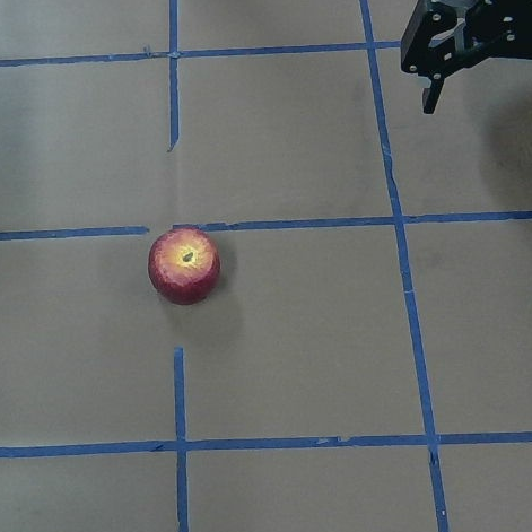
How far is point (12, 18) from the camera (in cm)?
102.1
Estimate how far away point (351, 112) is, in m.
0.94
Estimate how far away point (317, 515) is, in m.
0.75
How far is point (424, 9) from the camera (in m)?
0.54
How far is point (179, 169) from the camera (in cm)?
91.5
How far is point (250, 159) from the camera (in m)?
0.92
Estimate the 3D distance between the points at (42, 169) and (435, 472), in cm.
53.3
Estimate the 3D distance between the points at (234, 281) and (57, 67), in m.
0.36
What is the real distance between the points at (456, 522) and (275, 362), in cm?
22.5
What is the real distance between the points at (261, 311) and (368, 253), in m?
0.14
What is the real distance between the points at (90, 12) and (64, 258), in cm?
34.3
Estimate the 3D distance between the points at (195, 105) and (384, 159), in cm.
22.9
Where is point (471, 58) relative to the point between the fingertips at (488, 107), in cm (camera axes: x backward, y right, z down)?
6.1, -3.7, -2.4
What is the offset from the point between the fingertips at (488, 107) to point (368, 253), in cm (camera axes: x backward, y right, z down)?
-25.9, -2.3, 11.5
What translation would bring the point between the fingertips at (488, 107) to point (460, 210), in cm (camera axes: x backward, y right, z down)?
-27.0, 8.2, 6.8
